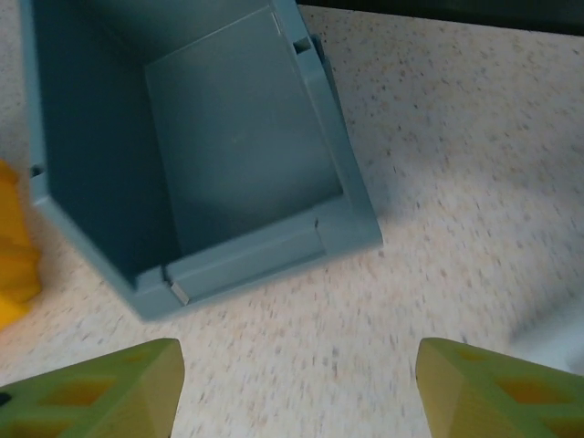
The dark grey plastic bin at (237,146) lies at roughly 28 centimetres from the camera.
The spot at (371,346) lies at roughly 22 centimetres from the camera.
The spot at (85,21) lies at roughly 26 centimetres from the camera.
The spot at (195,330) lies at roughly 25 centimetres from the camera.
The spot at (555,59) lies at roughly 24 centimetres from the camera.
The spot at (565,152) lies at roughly 22 centimetres from the camera.
